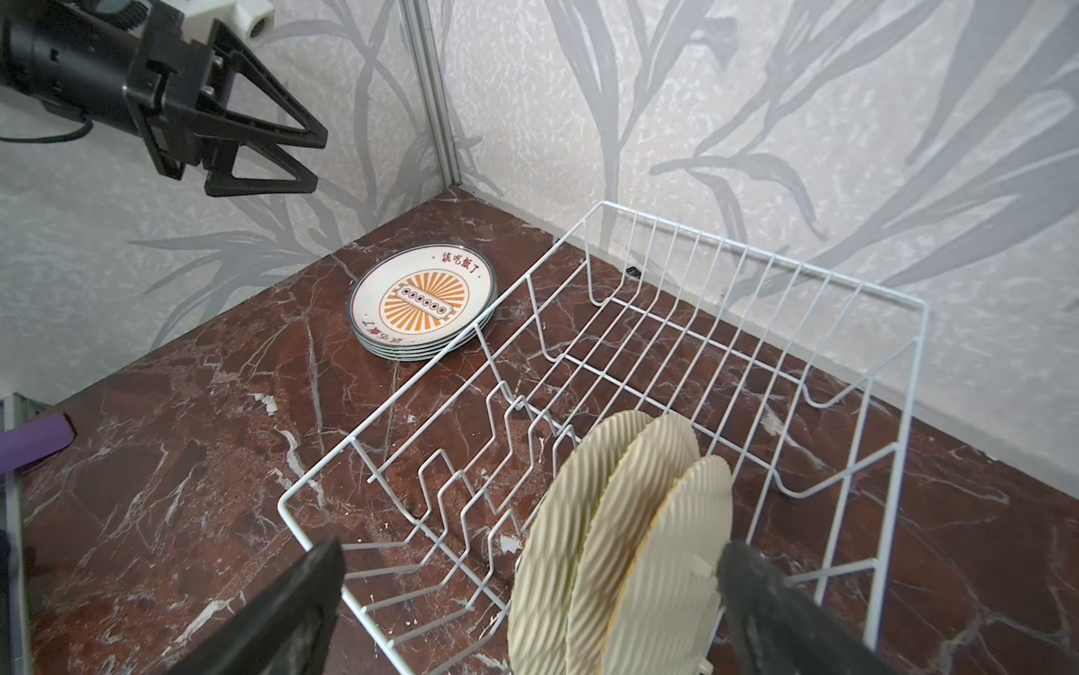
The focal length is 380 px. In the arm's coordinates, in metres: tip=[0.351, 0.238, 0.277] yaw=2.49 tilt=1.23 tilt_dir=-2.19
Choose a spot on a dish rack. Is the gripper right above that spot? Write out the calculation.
Dish rack: at (657, 317)
Where the gripper would land: (549, 650)
Gap right in the picture ≈ 0.146 m
Gap up in the picture ≈ 0.331 m
Picture right, in the arm's axes = (cos(yaw), sin(yaw)) = (cos(2.49), sin(2.49)) = (-0.795, 0.606)
Picture up, in the arm's axes = (-sin(yaw), cos(yaw)) = (-0.606, -0.795)
Move = gap right * picture right + gap up * picture up = 0.146 * (-0.795, 0.606) + 0.331 * (-0.606, -0.795) = (-0.317, -0.175) m
Goal = tip + move = (0.351, 0.238) + (-0.317, -0.175) = (0.034, 0.063) m
Length of the move = sqrt((-0.317)^2 + (-0.175)^2) = 0.362 m
Lined up (within 0.02 m)? 0.362 >= 0.02, so no
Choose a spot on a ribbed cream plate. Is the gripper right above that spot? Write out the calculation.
Ribbed cream plate: at (545, 568)
Where the gripper would land: (549, 650)
Gap right in the picture ≈ -0.001 m
Gap up in the picture ≈ 0.029 m
Picture right, in the arm's axes = (cos(yaw), sin(yaw)) = (cos(2.49), sin(2.49)) = (-0.795, 0.606)
Picture up, in the arm's axes = (-sin(yaw), cos(yaw)) = (-0.606, -0.795)
Move = gap right * picture right + gap up * picture up = -0.001 * (-0.795, 0.606) + 0.029 * (-0.606, -0.795) = (-0.017, -0.024) m
Goal = tip + move = (0.351, 0.238) + (-0.017, -0.024) = (0.334, 0.214) m
Length of the move = sqrt((-0.017)^2 + (-0.024)^2) = 0.029 m
Lined up (within 0.02 m)? 0.029 >= 0.02, so no
